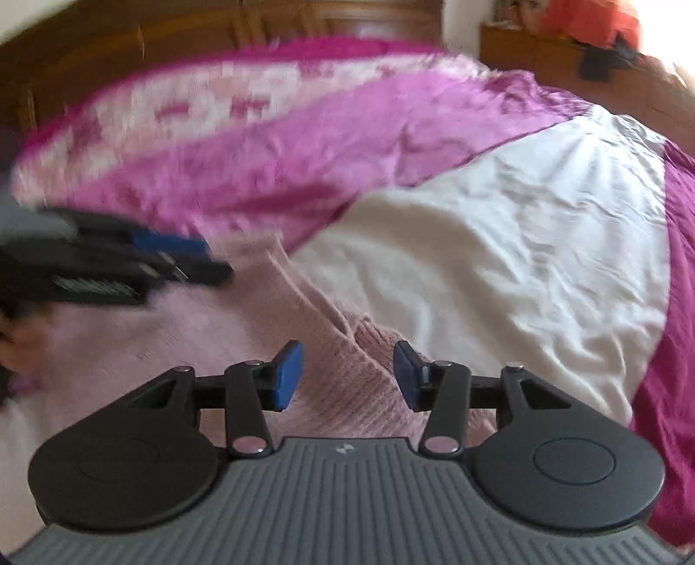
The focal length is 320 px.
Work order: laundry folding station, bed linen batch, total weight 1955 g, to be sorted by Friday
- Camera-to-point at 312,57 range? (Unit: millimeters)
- 763 millimeters
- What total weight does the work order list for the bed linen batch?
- 1955 g
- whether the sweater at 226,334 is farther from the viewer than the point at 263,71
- no
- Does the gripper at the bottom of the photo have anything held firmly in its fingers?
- Nothing clearly held; its fingers are apart
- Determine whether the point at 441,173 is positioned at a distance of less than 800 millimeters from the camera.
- yes
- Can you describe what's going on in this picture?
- A gripper with blue fingertips is open over pale pink fabric on a bed with a magenta and white cover, while another black gripper reaches in from the left.
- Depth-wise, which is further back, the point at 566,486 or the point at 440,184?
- the point at 440,184
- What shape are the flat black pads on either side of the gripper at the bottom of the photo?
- Round, like discs
